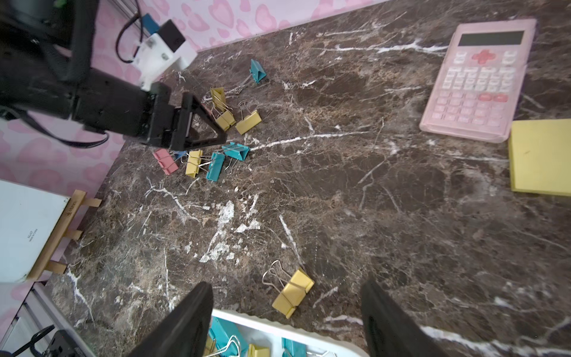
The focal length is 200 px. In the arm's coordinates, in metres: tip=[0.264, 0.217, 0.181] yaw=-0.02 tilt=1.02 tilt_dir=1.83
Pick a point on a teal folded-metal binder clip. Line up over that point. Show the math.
Teal folded-metal binder clip: pixel (235, 150)
Going straight down, the gripper lands at: (343, 295)
Gap right in the image ~ -0.164 m
Gap up in the image ~ 0.218 m
Image right, in the arm's axes = (cos(yaw), sin(yaw)) = (cos(-0.02), sin(-0.02)) = (1.000, -0.020)
Image up, in the arm's axes = (-sin(yaw), cos(yaw)) = (0.020, 1.000)
Move = gap right * image right + gap up * image up = -0.164 * (1.000, -0.020) + 0.218 * (0.020, 1.000) = (-0.160, 0.221) m
Target = tip + move = (0.264, 0.217) + (-0.160, 0.221) = (0.104, 0.438) m
Length of the move = sqrt((-0.160)**2 + 0.221**2) = 0.273 m
Lined up to begin with (within 0.02 m)? 0.273 >= 0.02, so no
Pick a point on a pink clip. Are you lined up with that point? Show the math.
Pink clip: pixel (165, 160)
Going straight down, the gripper lands at: (343, 295)
Gap right in the image ~ -0.334 m
Gap up in the image ~ 0.230 m
Image right, in the arm's axes = (cos(yaw), sin(yaw)) = (cos(-0.02), sin(-0.02)) = (1.000, -0.020)
Image up, in the arm's axes = (-sin(yaw), cos(yaw)) = (0.020, 1.000)
Move = gap right * image right + gap up * image up = -0.334 * (1.000, -0.020) + 0.230 * (0.020, 1.000) = (-0.329, 0.237) m
Target = tip + move = (0.264, 0.217) + (-0.329, 0.237) = (-0.065, 0.454) m
Length of the move = sqrt((-0.329)**2 + 0.237**2) = 0.405 m
Lined up (within 0.02 m)? 0.405 >= 0.02, so no
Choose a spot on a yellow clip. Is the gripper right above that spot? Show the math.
Yellow clip: pixel (195, 155)
Going straight down, the gripper lands at: (343, 295)
Gap right in the image ~ -0.263 m
Gap up in the image ~ 0.232 m
Image right, in the arm's axes = (cos(yaw), sin(yaw)) = (cos(-0.02), sin(-0.02)) = (1.000, -0.020)
Image up, in the arm's axes = (-sin(yaw), cos(yaw)) = (0.020, 1.000)
Move = gap right * image right + gap up * image up = -0.263 * (1.000, -0.020) + 0.232 * (0.020, 1.000) = (-0.258, 0.237) m
Target = tip + move = (0.264, 0.217) + (-0.258, 0.237) = (0.006, 0.454) m
Length of the move = sqrt((-0.258)**2 + 0.237**2) = 0.350 m
Lined up (within 0.02 m)? 0.350 >= 0.02, so no
